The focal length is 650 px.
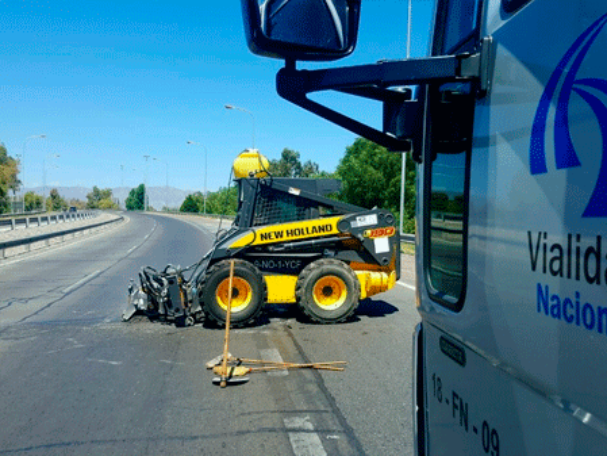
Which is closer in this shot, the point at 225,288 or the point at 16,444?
the point at 16,444

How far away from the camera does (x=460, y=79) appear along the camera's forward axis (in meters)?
1.99

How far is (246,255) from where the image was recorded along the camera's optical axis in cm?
998

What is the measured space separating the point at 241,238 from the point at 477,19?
7.85 metres

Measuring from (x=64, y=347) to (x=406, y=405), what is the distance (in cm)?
466

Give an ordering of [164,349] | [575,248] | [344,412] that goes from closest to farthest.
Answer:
[575,248], [344,412], [164,349]

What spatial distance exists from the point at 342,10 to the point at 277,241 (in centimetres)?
773

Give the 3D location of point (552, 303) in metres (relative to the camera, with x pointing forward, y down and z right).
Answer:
(1.52, 0.17, 0.57)

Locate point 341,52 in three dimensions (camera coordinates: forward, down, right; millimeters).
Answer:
(2232, -598, 128)

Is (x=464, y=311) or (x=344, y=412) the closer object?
(x=464, y=311)

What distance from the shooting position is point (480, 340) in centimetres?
195

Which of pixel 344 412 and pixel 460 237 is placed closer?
pixel 460 237

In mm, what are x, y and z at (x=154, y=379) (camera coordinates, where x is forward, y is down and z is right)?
(6665, 1549, -1522)

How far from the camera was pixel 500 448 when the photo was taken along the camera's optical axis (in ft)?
5.91

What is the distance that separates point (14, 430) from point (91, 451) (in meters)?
0.84

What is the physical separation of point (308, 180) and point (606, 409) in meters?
9.21

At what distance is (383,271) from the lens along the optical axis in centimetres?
1027

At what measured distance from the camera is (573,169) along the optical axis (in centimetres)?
144

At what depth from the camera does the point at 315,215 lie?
10289 mm

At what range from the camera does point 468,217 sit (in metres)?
2.08

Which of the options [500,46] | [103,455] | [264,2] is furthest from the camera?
[103,455]

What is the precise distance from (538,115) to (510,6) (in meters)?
0.43

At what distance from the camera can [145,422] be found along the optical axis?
5.28 metres
